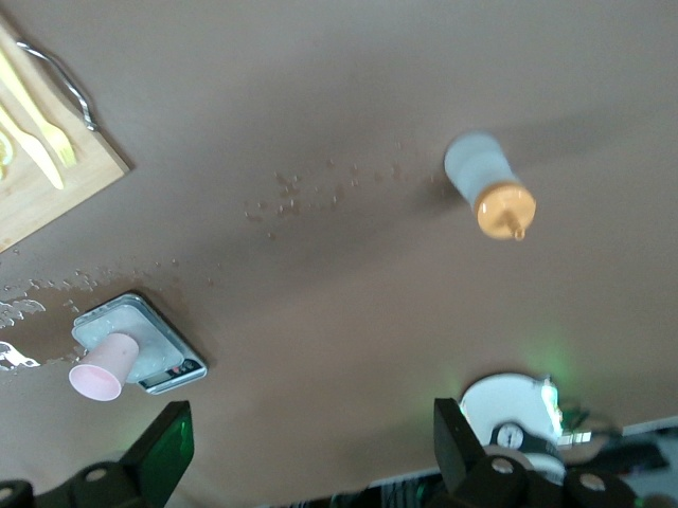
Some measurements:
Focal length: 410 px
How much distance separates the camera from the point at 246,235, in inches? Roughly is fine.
Depth: 24 in.
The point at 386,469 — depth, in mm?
Maybe 895 mm.
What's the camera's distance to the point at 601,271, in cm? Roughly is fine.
60 cm, roughly.
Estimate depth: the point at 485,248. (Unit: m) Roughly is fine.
I'd say 0.59 m.
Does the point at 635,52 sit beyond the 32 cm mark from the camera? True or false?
true
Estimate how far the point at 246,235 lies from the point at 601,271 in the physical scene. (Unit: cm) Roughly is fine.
They're about 52 cm apart.
